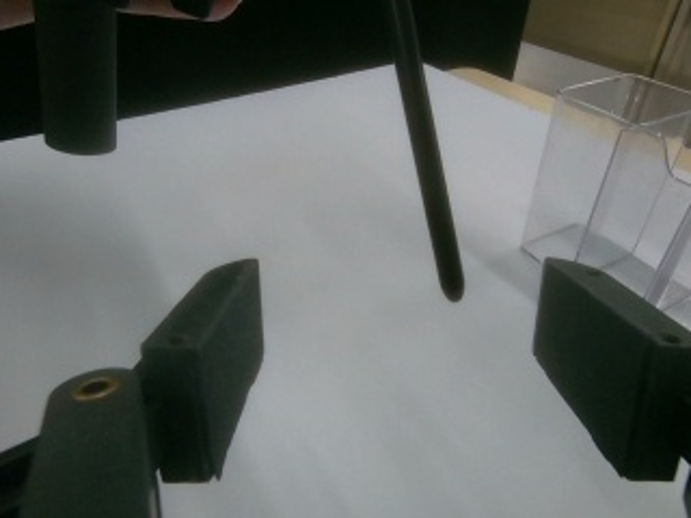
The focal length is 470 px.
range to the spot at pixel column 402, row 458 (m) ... 0.193
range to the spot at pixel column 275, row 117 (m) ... 0.465
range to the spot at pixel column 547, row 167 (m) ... 0.258
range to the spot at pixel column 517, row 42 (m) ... 1.296
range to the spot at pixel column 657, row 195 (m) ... 0.205
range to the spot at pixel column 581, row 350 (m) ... 0.084
